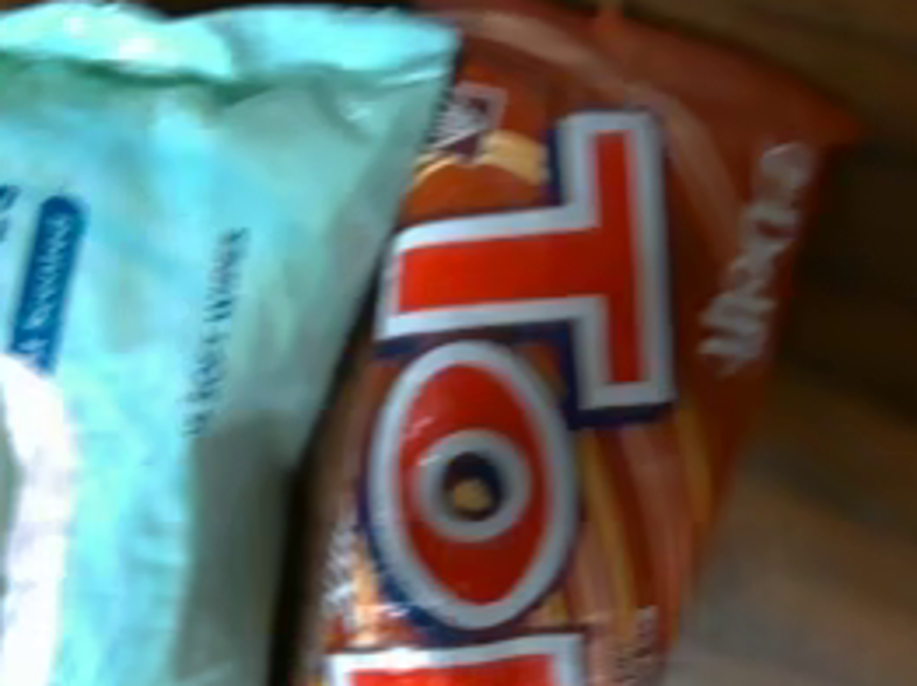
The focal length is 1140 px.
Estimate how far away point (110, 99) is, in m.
0.119
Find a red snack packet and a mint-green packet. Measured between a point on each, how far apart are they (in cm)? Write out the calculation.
Red snack packet: pixel (544, 411), depth ≈ 12.8 cm
Mint-green packet: pixel (117, 176), depth ≈ 11.7 cm
Difference across the image ≈ 5.1 cm
Depth difference = 12.8 − 11.7 = 1.1 cm
Total distance = √(difference across the image² + depth difference²) = √(5.1² + 1.1²) = 5.2 cm
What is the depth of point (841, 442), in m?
0.138
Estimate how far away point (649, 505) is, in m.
0.129
